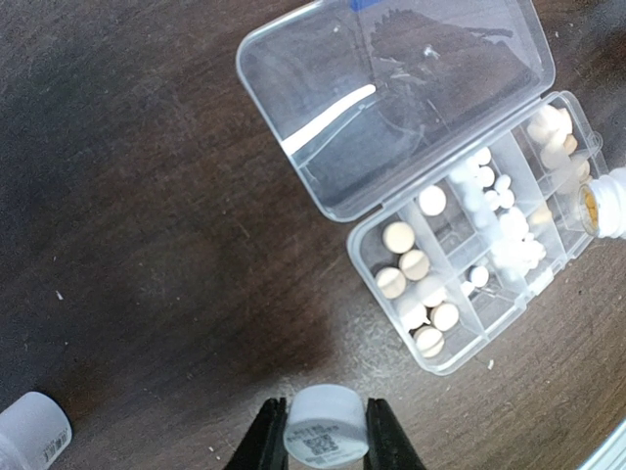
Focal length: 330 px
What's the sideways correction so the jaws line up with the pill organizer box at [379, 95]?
Right by 0.021 metres.
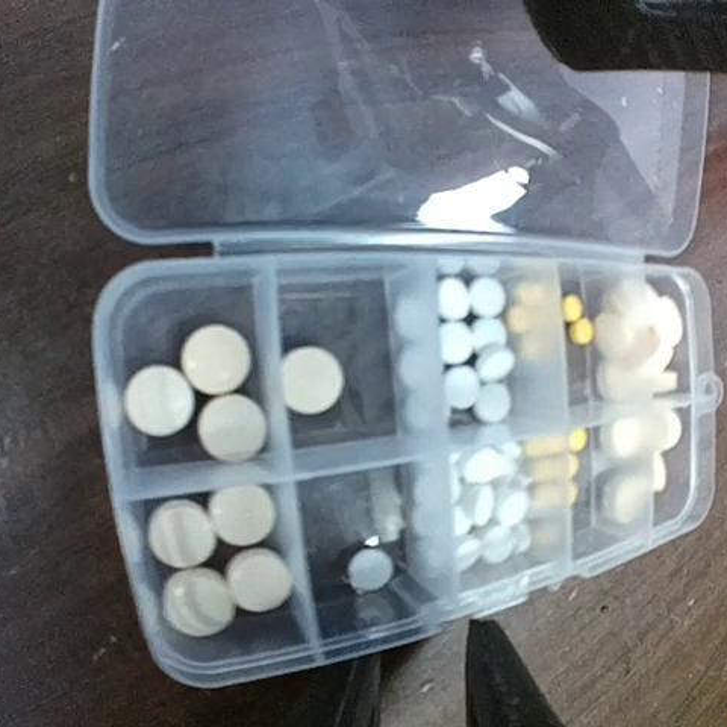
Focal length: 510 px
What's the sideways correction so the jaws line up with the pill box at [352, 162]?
Left by 0.014 metres.
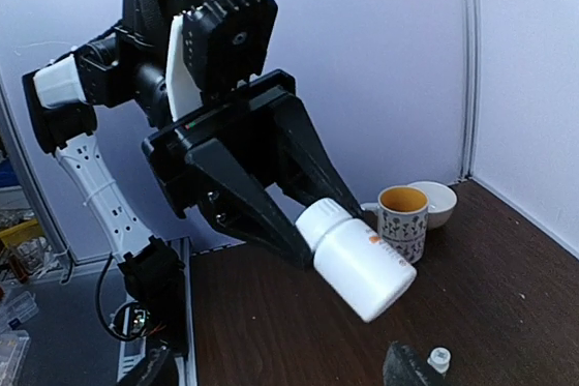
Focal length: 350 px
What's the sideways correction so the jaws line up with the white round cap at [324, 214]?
Right by 0.021 metres.
